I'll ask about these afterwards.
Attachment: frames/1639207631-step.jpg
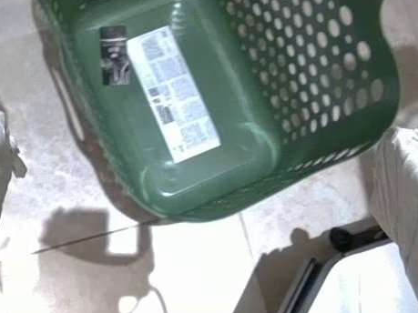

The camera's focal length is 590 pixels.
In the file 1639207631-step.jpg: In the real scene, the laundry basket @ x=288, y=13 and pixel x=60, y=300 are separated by 45.6 cm, point to point.
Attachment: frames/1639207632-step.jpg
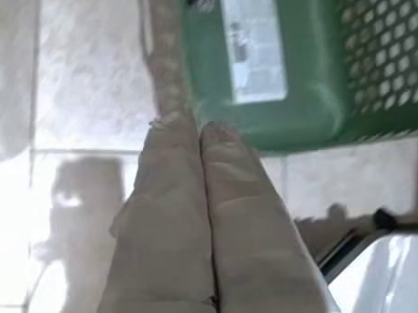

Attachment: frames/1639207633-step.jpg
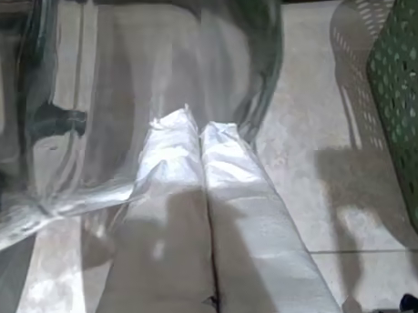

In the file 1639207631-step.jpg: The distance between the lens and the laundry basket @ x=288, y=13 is 70.4 cm.
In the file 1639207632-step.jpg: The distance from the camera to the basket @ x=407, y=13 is 66.4 cm.
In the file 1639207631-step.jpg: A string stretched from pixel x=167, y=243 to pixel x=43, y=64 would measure 30.4 cm.
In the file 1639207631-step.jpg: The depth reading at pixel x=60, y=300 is 75.1 cm.
